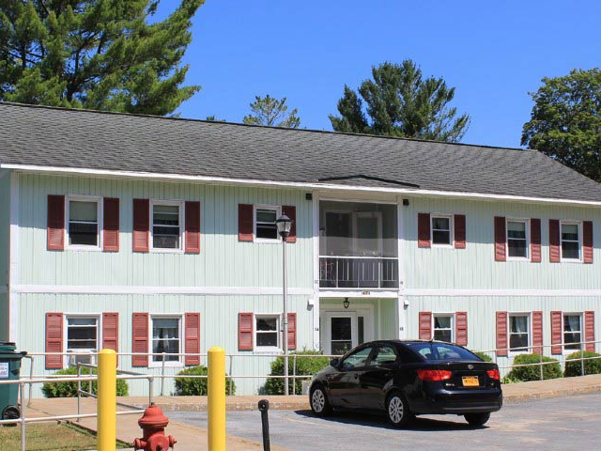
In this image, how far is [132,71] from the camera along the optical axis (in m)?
41.5

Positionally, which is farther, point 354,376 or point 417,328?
point 417,328

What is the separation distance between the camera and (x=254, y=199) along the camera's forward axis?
26.1 meters

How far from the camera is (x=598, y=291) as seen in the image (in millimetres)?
31916

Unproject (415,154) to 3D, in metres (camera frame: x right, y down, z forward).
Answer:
(3.93, -2.42, 32.82)

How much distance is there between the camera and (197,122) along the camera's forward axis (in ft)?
101

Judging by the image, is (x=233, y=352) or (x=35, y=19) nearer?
(x=233, y=352)

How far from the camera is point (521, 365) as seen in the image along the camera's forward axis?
86.7ft

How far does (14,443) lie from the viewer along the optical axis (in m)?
13.1

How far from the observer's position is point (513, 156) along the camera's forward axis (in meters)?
35.5

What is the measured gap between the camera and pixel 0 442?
1325 cm

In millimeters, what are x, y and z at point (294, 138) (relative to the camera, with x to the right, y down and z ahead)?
(-202, -2875, 31734)

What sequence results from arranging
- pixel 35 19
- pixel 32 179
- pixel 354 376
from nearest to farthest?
1. pixel 354 376
2. pixel 32 179
3. pixel 35 19

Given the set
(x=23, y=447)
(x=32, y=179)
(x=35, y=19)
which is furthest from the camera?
(x=35, y=19)

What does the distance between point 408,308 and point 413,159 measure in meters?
6.00

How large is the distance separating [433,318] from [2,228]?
41.5 feet

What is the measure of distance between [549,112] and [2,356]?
35147 millimetres

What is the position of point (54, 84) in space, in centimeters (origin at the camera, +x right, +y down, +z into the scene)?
(-980, -564, 3815)

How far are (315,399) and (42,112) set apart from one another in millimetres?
14016

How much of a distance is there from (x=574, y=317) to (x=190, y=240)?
13.7 meters

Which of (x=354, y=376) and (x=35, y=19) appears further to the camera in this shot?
(x=35, y=19)

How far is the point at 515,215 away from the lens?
99.1 feet

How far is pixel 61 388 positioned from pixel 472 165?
53.9 ft
